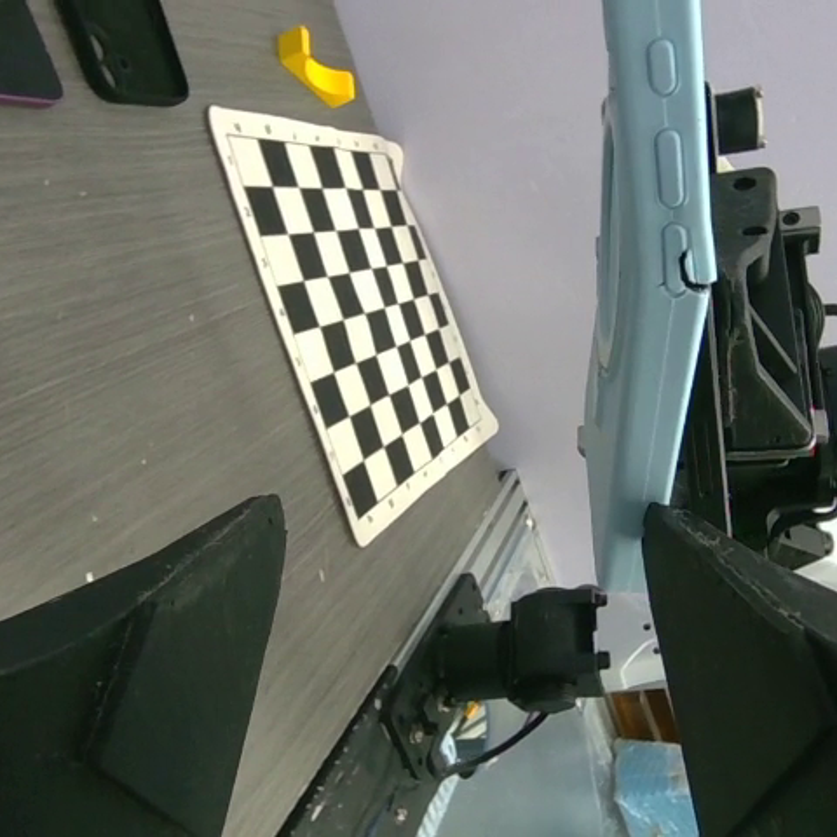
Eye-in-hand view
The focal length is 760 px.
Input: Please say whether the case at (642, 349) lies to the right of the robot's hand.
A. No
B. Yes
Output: B
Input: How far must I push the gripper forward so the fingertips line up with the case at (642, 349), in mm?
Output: 8 millimeters
